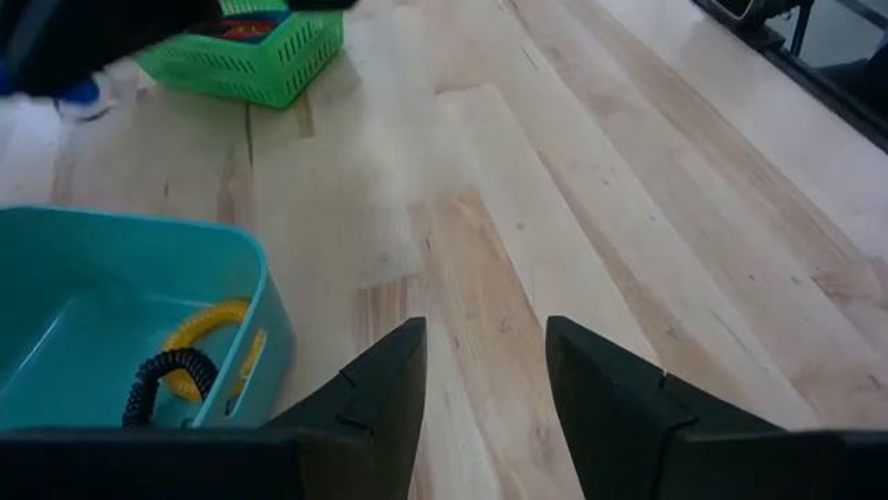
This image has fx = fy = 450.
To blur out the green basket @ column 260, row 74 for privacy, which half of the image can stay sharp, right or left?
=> right
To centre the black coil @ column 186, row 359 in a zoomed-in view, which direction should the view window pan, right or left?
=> left
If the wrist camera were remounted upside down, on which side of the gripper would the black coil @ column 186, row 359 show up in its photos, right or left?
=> right
